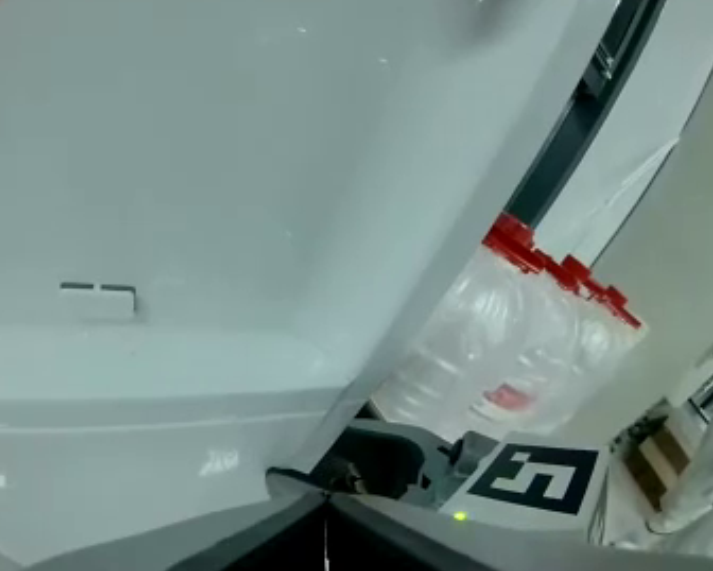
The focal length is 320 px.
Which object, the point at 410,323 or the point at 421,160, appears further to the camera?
the point at 410,323

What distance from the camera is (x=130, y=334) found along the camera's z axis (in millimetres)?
118

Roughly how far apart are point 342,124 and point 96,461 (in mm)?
182

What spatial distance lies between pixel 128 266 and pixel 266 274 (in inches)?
2.27

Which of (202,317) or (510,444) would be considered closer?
(202,317)

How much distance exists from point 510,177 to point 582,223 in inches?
43.83

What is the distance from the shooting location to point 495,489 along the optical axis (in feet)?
0.42

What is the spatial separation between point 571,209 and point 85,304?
4.200ft

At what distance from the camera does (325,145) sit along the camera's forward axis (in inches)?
4.59

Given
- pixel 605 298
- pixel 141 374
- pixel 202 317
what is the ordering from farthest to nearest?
pixel 605 298 → pixel 202 317 → pixel 141 374

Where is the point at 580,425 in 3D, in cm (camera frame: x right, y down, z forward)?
(71.0, 40.8, 84.2)

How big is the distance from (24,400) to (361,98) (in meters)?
0.17

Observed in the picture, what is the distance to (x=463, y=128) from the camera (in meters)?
0.12

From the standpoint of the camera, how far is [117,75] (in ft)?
0.24

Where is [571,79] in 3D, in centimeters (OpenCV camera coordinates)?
(8.8, -8.5, 11.1)

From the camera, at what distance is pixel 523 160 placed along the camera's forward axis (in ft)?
0.41

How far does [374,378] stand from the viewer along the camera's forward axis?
17.6 centimetres

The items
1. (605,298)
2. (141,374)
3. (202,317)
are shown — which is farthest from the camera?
(605,298)

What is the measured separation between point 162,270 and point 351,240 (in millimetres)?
81

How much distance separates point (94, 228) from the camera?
0.09 metres

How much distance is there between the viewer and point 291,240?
5.32 inches

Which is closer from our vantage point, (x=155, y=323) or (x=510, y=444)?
(x=155, y=323)

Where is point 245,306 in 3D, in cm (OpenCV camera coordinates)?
(-5.2, 0.9, 14.3)
